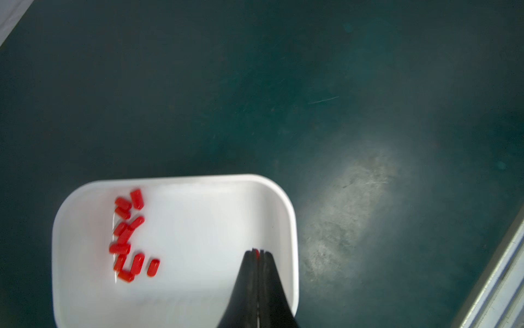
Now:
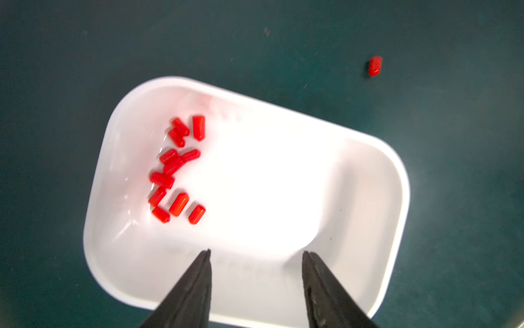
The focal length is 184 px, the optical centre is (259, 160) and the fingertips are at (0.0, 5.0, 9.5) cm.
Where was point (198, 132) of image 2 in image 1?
[138, 202]
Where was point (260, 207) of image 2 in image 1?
[205, 245]
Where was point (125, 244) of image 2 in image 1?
[101, 309]
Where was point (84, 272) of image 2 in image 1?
out of view
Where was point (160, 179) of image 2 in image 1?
[118, 248]
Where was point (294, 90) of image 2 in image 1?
[206, 143]
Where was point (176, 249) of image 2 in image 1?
[144, 300]
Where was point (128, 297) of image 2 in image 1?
out of view
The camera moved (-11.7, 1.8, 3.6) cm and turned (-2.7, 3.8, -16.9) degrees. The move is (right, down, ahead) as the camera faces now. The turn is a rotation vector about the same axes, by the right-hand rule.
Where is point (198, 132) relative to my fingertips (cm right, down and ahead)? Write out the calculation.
Match in image 1: (138, 202)
Lens distortion: small
Without the rotation = (138, 202) rotated by (2.7, -3.8, 16.9) degrees = (114, 155)
Disparity in x = 114 - 198 = -84 px
Pixels from centre = 114 - 259 = -145 px
Depth = (focal length · move right - pixels from centre · move ahead) / disparity = (184 · (-11.7) - (-145) · 3.6) / (-84) = (-2152.8 - (-522)) / (-84) = -1630.8 / (-84) = 19.4 cm
Right of the camera ≈ -6.4 cm
Down from the camera ≈ -2.7 cm
Offset = (right, down, depth) - fingertips = (-6.4, -2.7, 19.4) - (0.0, 5.0, 9.5) = (-6.4, -7.7, 9.9) cm
Is that point where the fingertips would close? no
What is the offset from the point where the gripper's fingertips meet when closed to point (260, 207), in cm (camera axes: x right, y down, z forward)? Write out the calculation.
Match in image 1: (205, 245)
Lens distortion: small
Without the rotation = (205, 245) rotated by (2.7, -3.8, 16.9) degrees = (171, 216)
Disparity in x = 171 - 260 = -89 px
Pixels from centre = 171 - 259 = -88 px
Depth = (focal length · move right - pixels from centre · move ahead) / disparity = (184 · (-11.7) - (-88) · 3.6) / (-89) = (-2152.8 - (-316.8)) / (-89) = -1836 / (-89) = 20.6 cm
Right of the camera ≈ 0.1 cm
Down from the camera ≈ 4.9 cm
Offset = (right, down, depth) - fingertips = (0.1, 4.9, 20.6) - (0.0, 5.0, 9.5) = (0.1, -0.1, 11.1) cm
Is that point where the fingertips would close? no
